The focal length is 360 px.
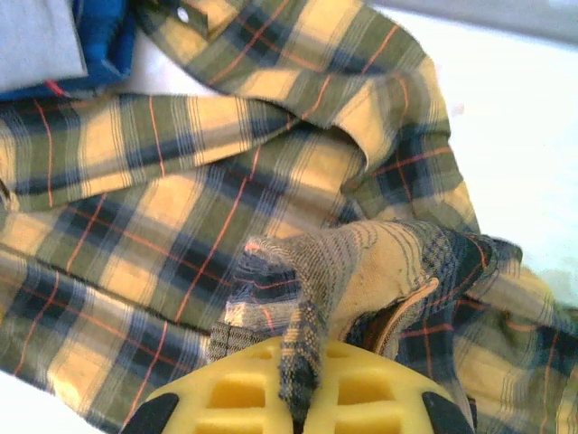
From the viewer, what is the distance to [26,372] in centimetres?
34.8

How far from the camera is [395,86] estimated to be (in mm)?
286

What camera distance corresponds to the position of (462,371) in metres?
0.28

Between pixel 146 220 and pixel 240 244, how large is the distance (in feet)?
0.34

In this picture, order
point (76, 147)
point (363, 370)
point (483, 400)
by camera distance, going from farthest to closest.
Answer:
point (76, 147) > point (483, 400) > point (363, 370)

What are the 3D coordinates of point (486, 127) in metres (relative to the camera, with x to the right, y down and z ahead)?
(0.187, -0.089, 0.333)

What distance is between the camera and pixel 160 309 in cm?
34.3

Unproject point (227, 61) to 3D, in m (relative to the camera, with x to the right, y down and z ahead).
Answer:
(-0.066, -0.171, 0.378)

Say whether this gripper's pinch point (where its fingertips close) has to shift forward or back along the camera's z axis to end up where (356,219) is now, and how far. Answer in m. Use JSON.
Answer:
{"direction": "forward", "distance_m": 0.241}

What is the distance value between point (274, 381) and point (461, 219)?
0.991 feet

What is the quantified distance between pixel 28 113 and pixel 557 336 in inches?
21.19

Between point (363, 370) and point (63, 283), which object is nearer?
point (363, 370)

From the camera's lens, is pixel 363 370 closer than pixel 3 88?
Yes

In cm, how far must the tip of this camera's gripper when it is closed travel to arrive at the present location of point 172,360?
27.5

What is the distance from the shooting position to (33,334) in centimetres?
35.4

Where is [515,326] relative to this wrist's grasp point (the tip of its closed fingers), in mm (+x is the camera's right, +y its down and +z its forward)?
(170, 45, 173)

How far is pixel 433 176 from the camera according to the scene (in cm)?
32.3

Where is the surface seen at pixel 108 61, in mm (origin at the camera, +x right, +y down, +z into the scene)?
(-167, -148, 326)

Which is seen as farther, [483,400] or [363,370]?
[483,400]

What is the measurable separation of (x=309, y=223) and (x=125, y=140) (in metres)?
0.21

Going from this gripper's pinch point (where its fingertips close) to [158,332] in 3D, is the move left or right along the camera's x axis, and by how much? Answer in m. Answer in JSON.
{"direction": "left", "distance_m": 0.124}

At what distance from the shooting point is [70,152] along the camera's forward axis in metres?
0.39

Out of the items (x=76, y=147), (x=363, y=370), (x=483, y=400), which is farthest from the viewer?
(x=76, y=147)

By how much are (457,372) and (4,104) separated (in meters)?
0.51

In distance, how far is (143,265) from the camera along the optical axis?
35.1 centimetres

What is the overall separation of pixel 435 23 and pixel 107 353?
46.2 centimetres

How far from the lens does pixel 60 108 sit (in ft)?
1.26
